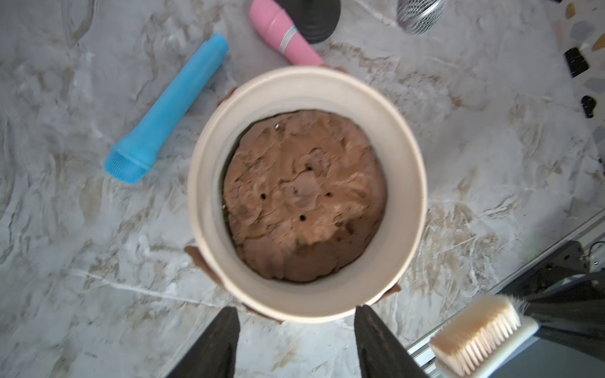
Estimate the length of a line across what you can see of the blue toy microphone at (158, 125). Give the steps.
Physical size ≈ 22.9 cm
Edges: (114, 177), (228, 47)
Apparent size = sqrt((228 - 114)^2 + (177 - 47)^2) = 173 px
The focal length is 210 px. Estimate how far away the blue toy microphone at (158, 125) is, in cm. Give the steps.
Depth = focal length * physical size / apparent size = 210 * 22.9 / 173 = 27.8 cm
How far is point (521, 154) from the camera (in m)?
0.415
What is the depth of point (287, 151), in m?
0.225
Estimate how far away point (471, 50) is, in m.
0.398
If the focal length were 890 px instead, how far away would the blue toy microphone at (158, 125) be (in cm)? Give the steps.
Depth = focal length * physical size / apparent size = 890 * 22.9 / 173 = 117.8 cm
